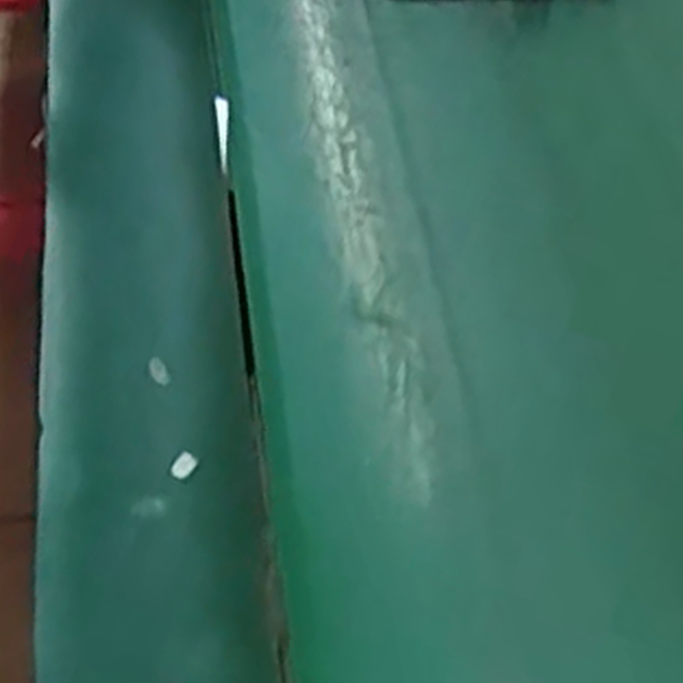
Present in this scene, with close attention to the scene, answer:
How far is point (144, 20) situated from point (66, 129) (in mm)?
56

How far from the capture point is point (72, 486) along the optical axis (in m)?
0.29

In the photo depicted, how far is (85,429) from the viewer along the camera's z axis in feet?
1.00

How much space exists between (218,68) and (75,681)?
7.71 inches

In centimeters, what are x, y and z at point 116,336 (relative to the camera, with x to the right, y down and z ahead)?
(-5.8, -0.2, 32.0)

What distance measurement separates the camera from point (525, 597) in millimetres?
645

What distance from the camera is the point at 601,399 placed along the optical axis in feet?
1.90

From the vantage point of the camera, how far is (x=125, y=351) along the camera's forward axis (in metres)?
0.32

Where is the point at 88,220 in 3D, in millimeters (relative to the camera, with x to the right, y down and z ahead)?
(-71, -34, 344)

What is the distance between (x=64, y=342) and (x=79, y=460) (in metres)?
0.04

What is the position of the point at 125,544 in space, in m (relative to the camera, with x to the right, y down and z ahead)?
(-0.049, 0.045, 0.286)

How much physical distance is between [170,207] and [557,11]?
0.493 ft

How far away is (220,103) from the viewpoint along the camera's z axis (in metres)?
0.38

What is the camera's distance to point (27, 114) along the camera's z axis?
143.4 centimetres

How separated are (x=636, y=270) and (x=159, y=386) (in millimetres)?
263

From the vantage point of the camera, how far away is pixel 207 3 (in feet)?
1.33

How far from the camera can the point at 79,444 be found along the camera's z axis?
11.83 inches

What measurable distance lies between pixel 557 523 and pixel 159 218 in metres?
0.34
